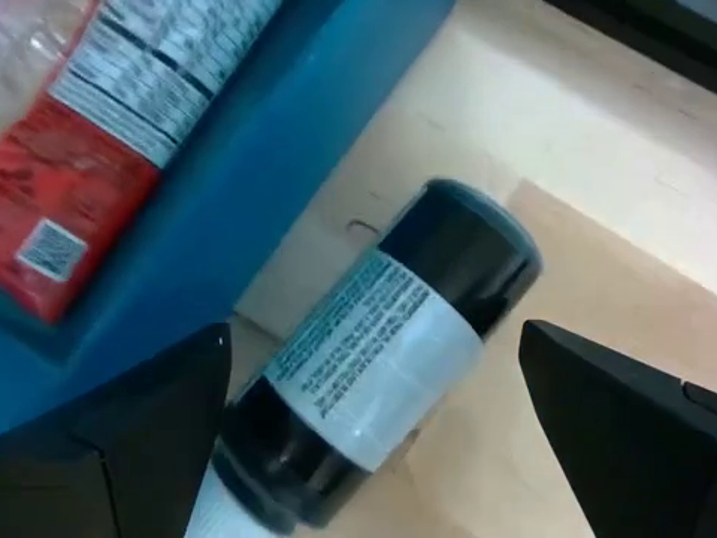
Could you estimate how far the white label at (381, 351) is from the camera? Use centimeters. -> approximately 9.7 cm
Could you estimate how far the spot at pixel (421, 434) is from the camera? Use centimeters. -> approximately 12.6 cm
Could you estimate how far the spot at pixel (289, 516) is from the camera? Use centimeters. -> approximately 9.6 cm
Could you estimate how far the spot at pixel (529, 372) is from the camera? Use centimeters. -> approximately 10.4 cm
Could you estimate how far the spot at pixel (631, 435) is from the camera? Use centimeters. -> approximately 7.4 cm
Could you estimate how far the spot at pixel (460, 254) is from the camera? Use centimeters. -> approximately 9.9 cm
